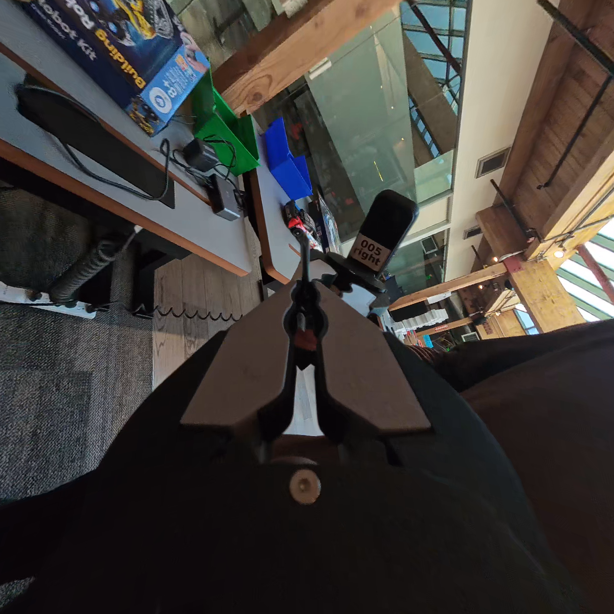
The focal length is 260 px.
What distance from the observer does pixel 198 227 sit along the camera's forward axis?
0.65 m

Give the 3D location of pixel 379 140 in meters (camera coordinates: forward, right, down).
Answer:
(3.293, 0.930, -2.124)

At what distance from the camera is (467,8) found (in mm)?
2255

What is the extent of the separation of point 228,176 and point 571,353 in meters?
0.95

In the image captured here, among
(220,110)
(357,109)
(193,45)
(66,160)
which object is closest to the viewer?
(66,160)

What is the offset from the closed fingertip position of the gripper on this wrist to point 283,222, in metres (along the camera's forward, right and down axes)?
(0.848, -0.090, -0.312)

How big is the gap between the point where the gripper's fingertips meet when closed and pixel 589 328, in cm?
38.9

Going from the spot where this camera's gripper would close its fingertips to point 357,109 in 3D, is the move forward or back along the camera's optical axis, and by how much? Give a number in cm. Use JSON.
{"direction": "forward", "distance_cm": 272.9}

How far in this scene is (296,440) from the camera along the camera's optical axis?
366 mm

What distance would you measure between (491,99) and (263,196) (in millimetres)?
3765

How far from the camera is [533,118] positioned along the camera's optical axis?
3.34m

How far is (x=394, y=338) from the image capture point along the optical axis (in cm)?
9.2

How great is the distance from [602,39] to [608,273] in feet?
13.53

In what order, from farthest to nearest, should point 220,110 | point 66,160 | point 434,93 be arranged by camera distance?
point 434,93, point 220,110, point 66,160

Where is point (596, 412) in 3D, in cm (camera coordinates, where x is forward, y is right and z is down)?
(23.1, 26.0, 9.5)

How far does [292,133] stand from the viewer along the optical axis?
170.02 inches

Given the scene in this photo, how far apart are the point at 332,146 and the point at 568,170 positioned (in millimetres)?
3070

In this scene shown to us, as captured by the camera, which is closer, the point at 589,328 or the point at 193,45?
the point at 589,328

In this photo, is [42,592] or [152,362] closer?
[42,592]

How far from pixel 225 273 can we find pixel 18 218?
102.7 centimetres

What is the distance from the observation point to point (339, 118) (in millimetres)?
2949

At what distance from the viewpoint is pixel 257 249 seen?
240.9 centimetres

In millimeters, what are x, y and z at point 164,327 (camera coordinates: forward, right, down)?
(1246, -688, 100)

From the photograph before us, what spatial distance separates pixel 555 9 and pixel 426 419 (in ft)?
12.74

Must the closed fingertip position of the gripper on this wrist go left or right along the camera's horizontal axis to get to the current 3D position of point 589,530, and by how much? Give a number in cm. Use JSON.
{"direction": "right", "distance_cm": 19.4}

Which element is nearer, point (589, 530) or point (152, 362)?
point (589, 530)

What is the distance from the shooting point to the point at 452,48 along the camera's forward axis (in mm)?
2751
